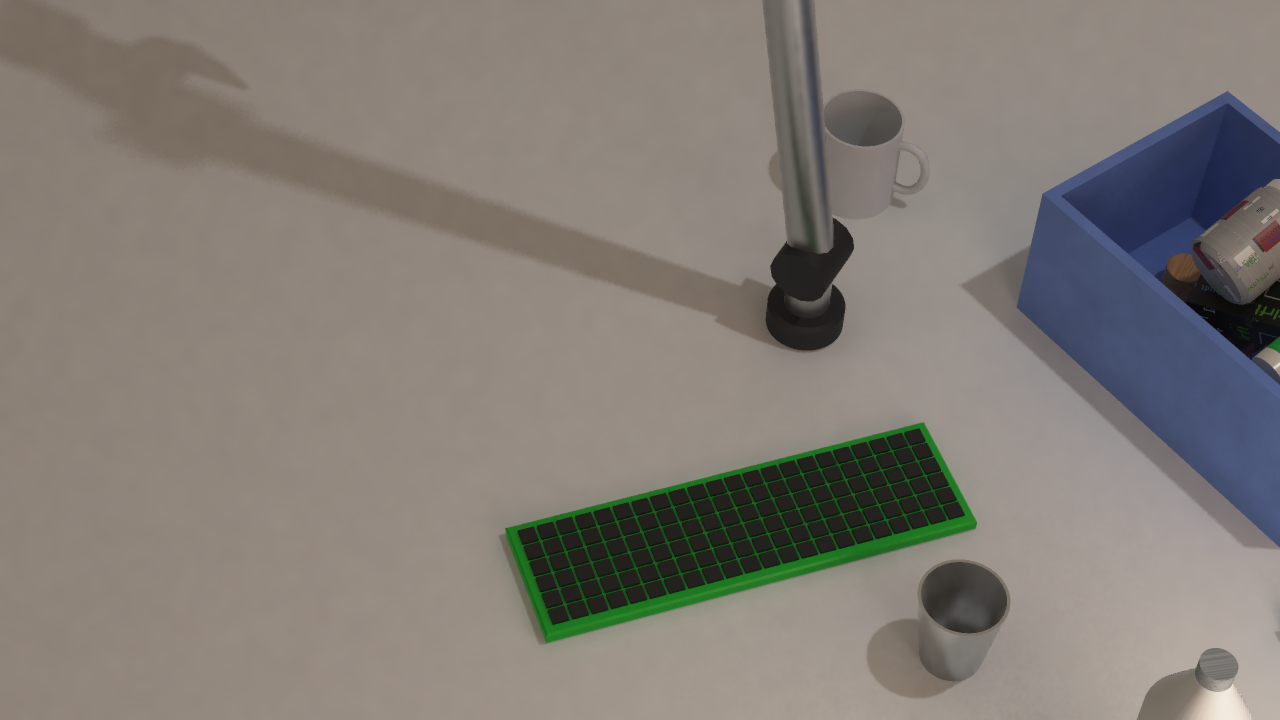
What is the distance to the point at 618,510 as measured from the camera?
7.459 ft

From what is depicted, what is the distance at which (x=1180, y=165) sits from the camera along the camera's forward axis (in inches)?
97.33

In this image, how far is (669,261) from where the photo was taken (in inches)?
98.77

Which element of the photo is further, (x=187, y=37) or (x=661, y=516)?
(x=187, y=37)

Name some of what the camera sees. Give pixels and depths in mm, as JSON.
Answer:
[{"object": "keyboard", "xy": [736, 531], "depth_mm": 2262}, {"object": "mug", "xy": [866, 153], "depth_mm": 2481}]

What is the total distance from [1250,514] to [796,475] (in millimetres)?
442

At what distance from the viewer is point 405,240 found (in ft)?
8.26

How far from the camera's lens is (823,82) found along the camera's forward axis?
269.5 centimetres

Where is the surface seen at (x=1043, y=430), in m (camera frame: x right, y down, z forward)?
(0.403, 0.070, 2.376)

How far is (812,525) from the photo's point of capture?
2.27 meters

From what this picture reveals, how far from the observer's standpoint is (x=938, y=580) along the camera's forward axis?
2162mm

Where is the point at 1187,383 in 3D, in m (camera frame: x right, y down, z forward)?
(0.529, 0.023, 2.295)

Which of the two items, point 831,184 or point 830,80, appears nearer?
point 831,184

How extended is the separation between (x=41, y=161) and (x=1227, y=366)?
1268 millimetres

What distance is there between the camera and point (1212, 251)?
228.5cm

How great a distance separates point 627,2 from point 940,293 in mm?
556

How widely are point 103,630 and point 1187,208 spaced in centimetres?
121.3

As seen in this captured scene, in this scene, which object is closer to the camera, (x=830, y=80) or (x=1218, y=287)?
(x=1218, y=287)
